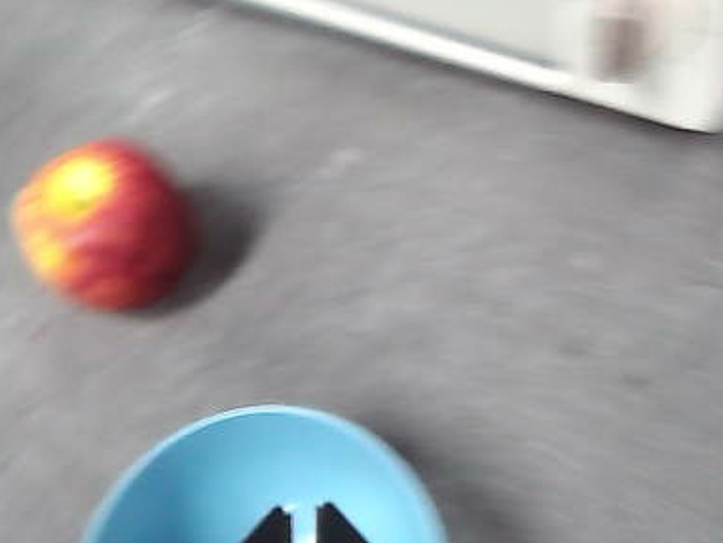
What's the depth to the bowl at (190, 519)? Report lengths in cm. Approximately 31.4 centimeters.
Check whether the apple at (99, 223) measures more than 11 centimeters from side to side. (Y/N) N
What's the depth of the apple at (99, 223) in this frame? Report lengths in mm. It's 352 millimeters away.
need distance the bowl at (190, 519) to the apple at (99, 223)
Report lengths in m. I'd say 0.127 meters.
